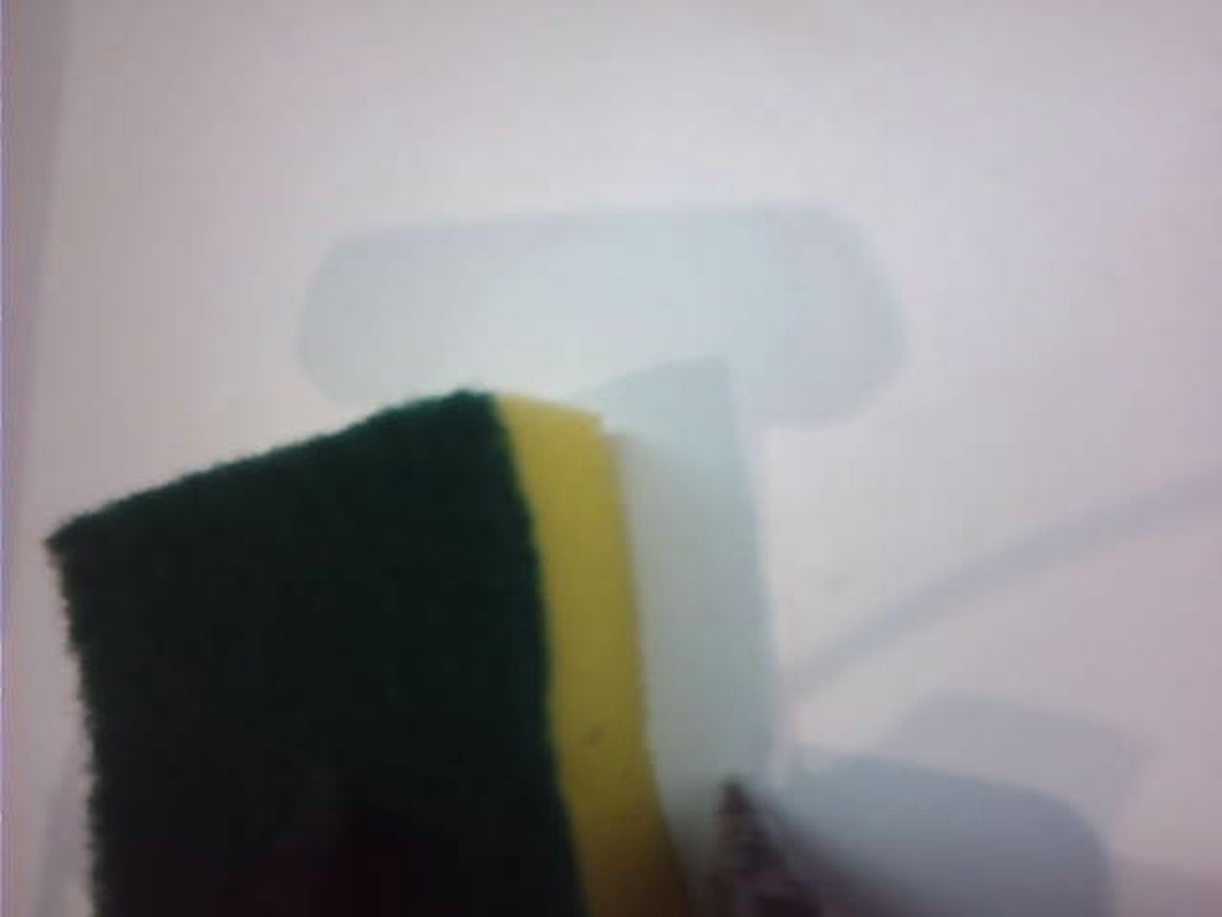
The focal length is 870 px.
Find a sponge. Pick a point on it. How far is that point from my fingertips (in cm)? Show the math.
Where the fingertips would meet: at (540, 793), depth ≈ 9.6 cm
Sponge: at (306, 671), depth ≈ 9.3 cm
Forward = object depth - fingertip depth = 9.3 - 9.6 = -0.3 cm
Right of the fingertips ≈ -2.5 cm
Down from the fingertips ≈ -1.4 cm
Distance = √(forward² + right² + down²) = √((-0.3)² + (-2.5)² + (-1.4)²) = 2.9 cm
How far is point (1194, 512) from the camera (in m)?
0.088
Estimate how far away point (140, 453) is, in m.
0.150
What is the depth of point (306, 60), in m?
0.142
